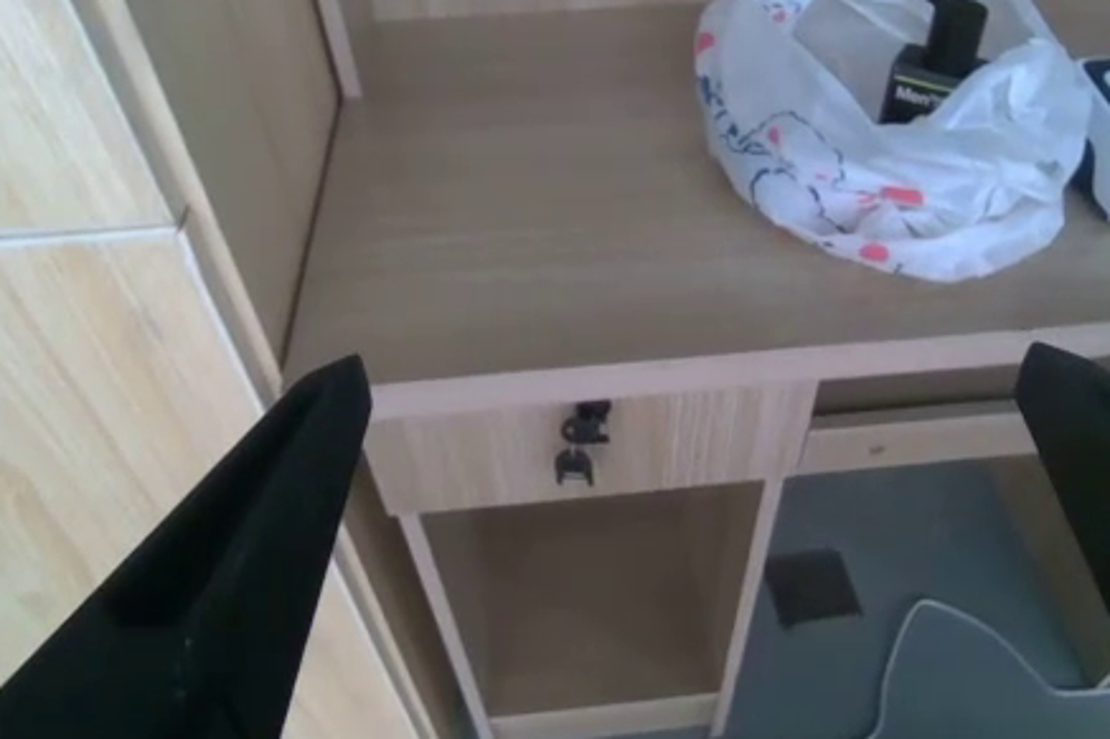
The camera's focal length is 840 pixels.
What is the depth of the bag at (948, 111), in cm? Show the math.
True size ~ 23.7 cm
Endpoints: (704, 111), (1088, 111)
Size in the image = 1088 - 704 = 384 px
Distance from the camera = focal length * true size / size in the image = 840 * 23.7 / 384 = 51.8 cm
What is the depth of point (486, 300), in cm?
51.2
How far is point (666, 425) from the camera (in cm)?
54.3
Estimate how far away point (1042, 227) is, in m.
0.522
